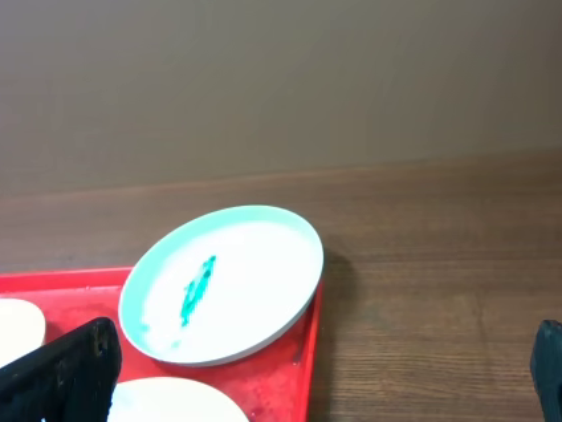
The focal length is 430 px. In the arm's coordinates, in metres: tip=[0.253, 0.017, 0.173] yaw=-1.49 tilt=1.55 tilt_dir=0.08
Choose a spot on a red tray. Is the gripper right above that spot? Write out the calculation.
Red tray: pixel (267, 381)
Where the gripper would land: below the picture
Error right in the picture ~ -0.068 m
Error up in the picture ~ 0.143 m
Picture right, in the arm's axes = (cos(yaw), sin(yaw)) = (cos(-1.49), sin(-1.49)) = (0.081, -0.997)
Picture up, in the arm's axes = (-sin(yaw), cos(yaw)) = (0.997, 0.081)
Move = error right * picture right + error up * picture up = -0.068 * (0.081, -0.997) + 0.143 * (0.997, 0.081) = (0.137, 0.079) m
Target = tip + move = (0.253, 0.017) + (0.137, 0.079) = (0.390, 0.096) m
Length of the move = sqrt(0.137**2 + 0.079**2) = 0.158 m
Lined up (within 0.02 m)? 0.158 >= 0.02, so no
